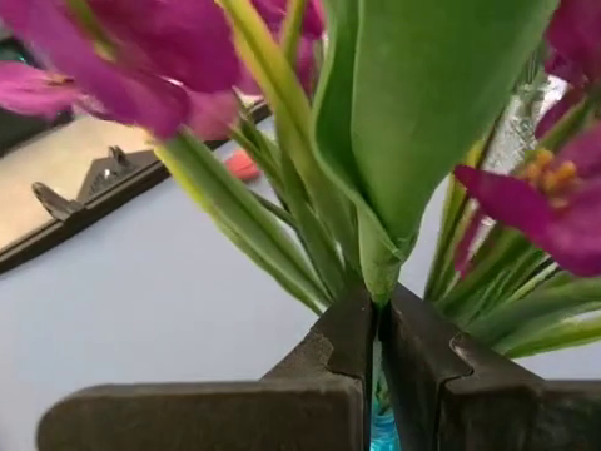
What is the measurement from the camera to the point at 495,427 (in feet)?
0.13

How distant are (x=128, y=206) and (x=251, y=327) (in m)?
0.21

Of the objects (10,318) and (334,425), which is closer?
(334,425)

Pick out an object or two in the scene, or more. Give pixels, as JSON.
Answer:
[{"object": "green stem", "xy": [416, 119]}]

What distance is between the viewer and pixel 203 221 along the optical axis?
40.8 cm

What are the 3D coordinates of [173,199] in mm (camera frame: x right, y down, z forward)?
(-131, -27, 436)

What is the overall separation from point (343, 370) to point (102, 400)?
0.03 m

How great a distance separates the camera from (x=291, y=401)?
0.04m

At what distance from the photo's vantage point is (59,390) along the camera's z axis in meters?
0.32

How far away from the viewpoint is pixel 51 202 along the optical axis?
0.43 metres

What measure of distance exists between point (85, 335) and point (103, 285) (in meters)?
0.05

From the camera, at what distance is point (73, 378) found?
32.1 cm

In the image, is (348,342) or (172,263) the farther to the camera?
(172,263)

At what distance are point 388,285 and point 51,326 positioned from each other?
0.35m

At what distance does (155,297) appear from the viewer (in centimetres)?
35.9

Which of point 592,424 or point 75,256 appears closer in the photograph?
point 592,424

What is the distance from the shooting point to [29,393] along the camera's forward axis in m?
0.32

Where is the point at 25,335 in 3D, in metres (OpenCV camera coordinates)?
(-0.226, 0.091, 0.354)
